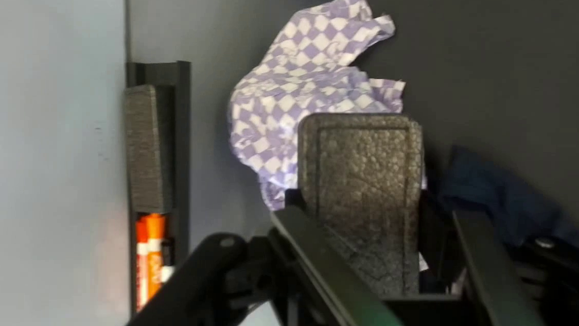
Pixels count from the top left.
Comparing how far the tray located at column 184, row 152 and the duster located at column 362, row 177 are from the camera, the nearer is the duster.
Comparing how far point column 381, row 207 and point column 533, row 274 are from the camera, the nearer is point column 533, row 274.
Comparing how far point column 425, row 249 and point column 142, row 223 are from the camera, the nearer is point column 425, row 249.
Comparing how far point column 354, row 187 and point column 495, row 161 are from the camera, the nearer is point column 354, row 187.
The z-distance from the camera to point column 188, row 78 is 15 inches.
The direct distance between the duster located at column 362, row 177 and the tray located at column 184, row 152 works out to 11 inches.
The segment joining point column 381, row 207 and point column 188, row 78 has a length of 11 inches.
